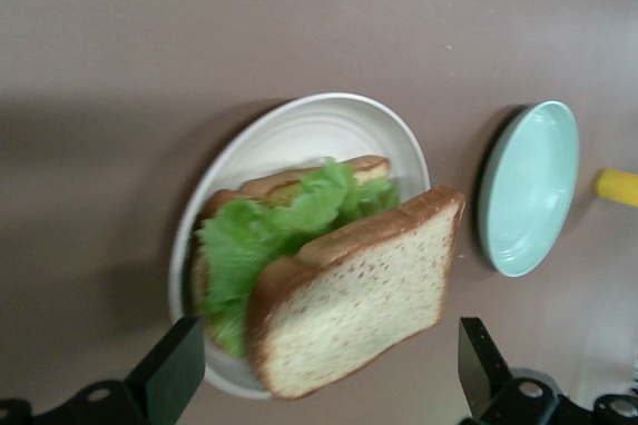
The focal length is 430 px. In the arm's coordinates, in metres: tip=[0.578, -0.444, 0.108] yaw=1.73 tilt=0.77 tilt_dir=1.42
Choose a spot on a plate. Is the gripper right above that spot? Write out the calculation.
Plate: pixel (532, 162)
Spot straight below the gripper: (229, 248)
Gap right in the image ≈ 0.383 m
Gap up in the image ≈ -0.044 m (measured parallel to the ground, though from here the point appears above the landing spot)
Image right, in the arm's axes = (cos(yaw), sin(yaw)) = (cos(1.73), sin(1.73)) = (-0.159, 0.987)
Image up, in the arm's axes = (-sin(yaw), cos(yaw)) = (-0.987, -0.159)
Move = gap right · image right + gap up · image up = 0.383 · (-0.159, 0.987) + (-0.044) · (-0.987, -0.159) = (-0.017, 0.385) m
New position = tip + move = (0.578, -0.444) + (-0.017, 0.385) = (0.561, -0.059) m
Length of the move = √((-0.017)² + 0.385²) = 0.385 m
Lined up (within 0.02 m)? 0.385 ≥ 0.02, so no
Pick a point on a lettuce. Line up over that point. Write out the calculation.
Lettuce: pixel (248, 235)
Spot straight below the gripper: (229, 248)
Gap right in the image ≈ 0.011 m
Gap up in the image ≈ 0.003 m
Image right, in the arm's axes = (cos(yaw), sin(yaw)) = (cos(1.73), sin(1.73)) = (-0.159, 0.987)
Image up, in the arm's axes = (-sin(yaw), cos(yaw)) = (-0.987, -0.159)
Move = gap right · image right + gap up · image up = 0.011 · (-0.159, 0.987) + 0.003 · (-0.987, -0.159) = (-0.005, 0.010) m
New position = tip + move = (0.578, -0.444) + (-0.005, 0.010) = (0.573, -0.434) m
Length of the move = √((-0.005)² + 0.010²) = 0.011 m
Lined up before moving (within 0.02 m)? 0.011 < 0.02, so yes
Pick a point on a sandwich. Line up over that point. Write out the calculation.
Sandwich: pixel (317, 272)
Spot straight below the gripper: (229, 248)
Gap right in the image ≈ 0.029 m
Gap up in the image ≈ -0.011 m
Image right, in the arm's axes = (cos(yaw), sin(yaw)) = (cos(1.73), sin(1.73)) = (-0.159, 0.987)
Image up, in the arm's axes = (-sin(yaw), cos(yaw)) = (-0.987, -0.159)
Move = gap right · image right + gap up · image up = 0.029 · (-0.159, 0.987) + (-0.011) · (-0.987, -0.159) = (0.006, 0.030) m
New position = tip + move = (0.578, -0.444) + (0.006, 0.030) = (0.584, -0.414) m
Length of the move = √(0.006² + 0.030²) = 0.031 m
Lined up before moving (within 0.02 m)? 0.031 ≥ 0.02, so no
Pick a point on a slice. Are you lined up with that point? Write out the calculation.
Slice: pixel (362, 288)
Spot straight below the gripper: (229, 248)
Gap right in the image ≈ 0.059 m
Gap up in the image ≈ -0.035 m
Image right, in the arm's axes = (cos(yaw), sin(yaw)) = (cos(1.73), sin(1.73)) = (-0.159, 0.987)
Image up, in the arm's axes = (-sin(yaw), cos(yaw)) = (-0.987, -0.159)
Move = gap right · image right + gap up · image up = 0.059 · (-0.159, 0.987) + (-0.035) · (-0.987, -0.159) = (0.025, 0.064) m
New position = tip + move = (0.578, -0.444) + (0.025, 0.064) = (0.603, -0.380) m
Length of the move = √(0.025² + 0.064²) = 0.069 m
Lined up (within 0.02 m)? 0.069 ≥ 0.02, so no
